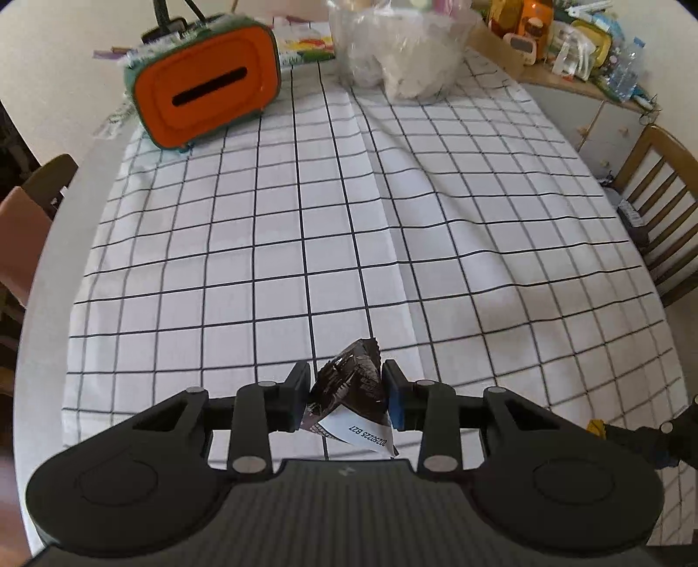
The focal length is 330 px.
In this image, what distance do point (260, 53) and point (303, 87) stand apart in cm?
12.9

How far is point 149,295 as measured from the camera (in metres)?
0.272

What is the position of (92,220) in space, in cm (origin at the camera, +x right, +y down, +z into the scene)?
(-32.8, -9.2, 32.3)

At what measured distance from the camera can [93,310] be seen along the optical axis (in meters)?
0.263

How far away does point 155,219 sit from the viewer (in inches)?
12.43

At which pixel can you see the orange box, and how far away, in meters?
[207, 103], 0.326 meters

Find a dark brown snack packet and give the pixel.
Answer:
(351, 393)

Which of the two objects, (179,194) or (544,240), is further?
(179,194)

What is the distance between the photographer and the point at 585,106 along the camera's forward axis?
502 millimetres

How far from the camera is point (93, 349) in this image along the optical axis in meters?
0.245

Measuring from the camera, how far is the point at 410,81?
375 millimetres

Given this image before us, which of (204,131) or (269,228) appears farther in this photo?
(204,131)

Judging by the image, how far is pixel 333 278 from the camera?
28.0 centimetres

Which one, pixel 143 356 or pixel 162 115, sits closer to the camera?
pixel 143 356

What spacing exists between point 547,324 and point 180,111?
45.4cm

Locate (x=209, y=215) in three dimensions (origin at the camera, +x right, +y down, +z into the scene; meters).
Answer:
(-0.141, -0.079, 0.314)

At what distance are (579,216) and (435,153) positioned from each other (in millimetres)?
197

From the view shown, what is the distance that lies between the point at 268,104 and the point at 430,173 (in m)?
0.234

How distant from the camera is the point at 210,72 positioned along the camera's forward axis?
29.5cm

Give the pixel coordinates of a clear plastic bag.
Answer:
(402, 57)
